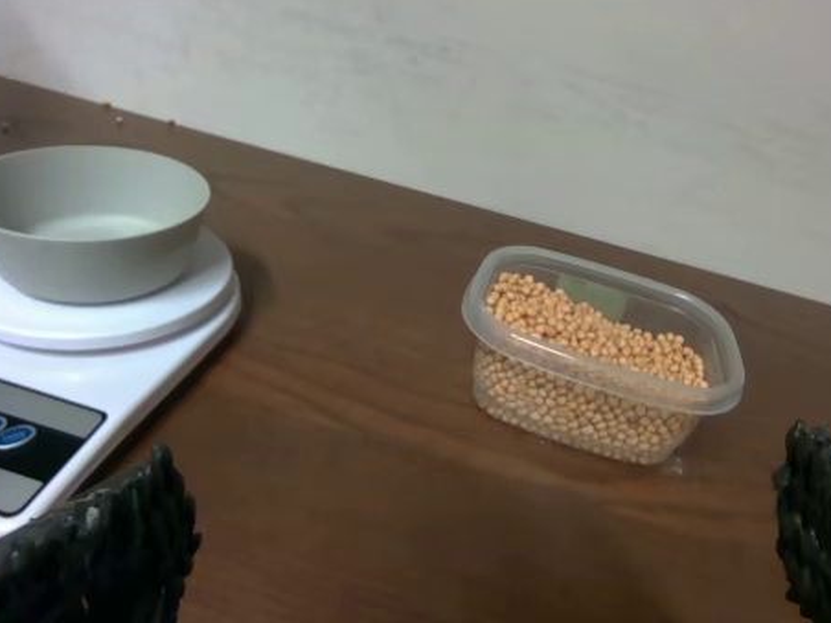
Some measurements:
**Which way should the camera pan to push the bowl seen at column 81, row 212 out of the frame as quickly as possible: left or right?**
Right.

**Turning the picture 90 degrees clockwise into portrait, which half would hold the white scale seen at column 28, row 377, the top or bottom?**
Top.

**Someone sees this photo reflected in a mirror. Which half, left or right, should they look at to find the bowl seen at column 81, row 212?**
Right.

